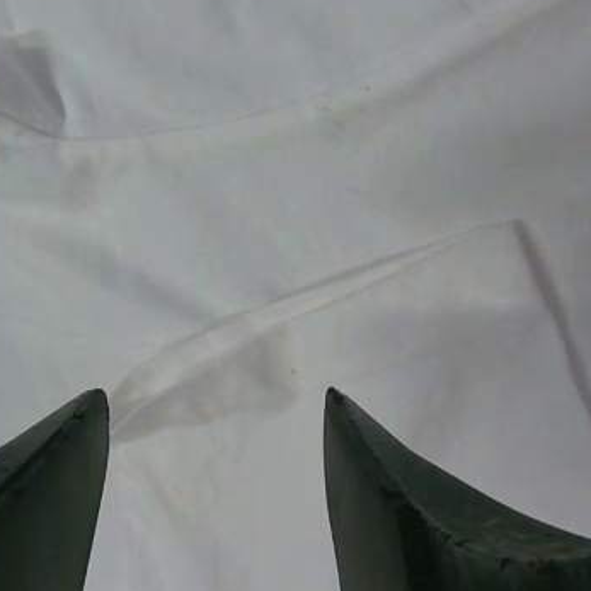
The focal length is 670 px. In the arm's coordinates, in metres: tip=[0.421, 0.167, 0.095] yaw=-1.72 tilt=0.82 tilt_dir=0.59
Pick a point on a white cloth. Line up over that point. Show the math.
White cloth: at (217, 121)
Going straight down, the gripper lands at: (370, 320)
Error right in the image ≈ -0.058 m
Error up in the image ≈ 0.059 m
Image right, in the arm's axes = (cos(yaw), sin(yaw)) = (cos(-1.72), sin(-1.72)) = (-0.149, -0.989)
Image up, in the arm's axes = (-sin(yaw), cos(yaw)) = (0.989, -0.149)
Move = error right · image right + error up · image up = -0.058 · (-0.149, -0.989) + 0.059 · (0.989, -0.149) = (0.067, 0.049) m
Goal = tip + move = (0.421, 0.167) + (0.067, 0.049) = (0.488, 0.216) m
Distance to move = √(0.067² + 0.049²) = 0.083 m
Lined up before moving (within 0.02 m)? 0.083 ≥ 0.02, so no
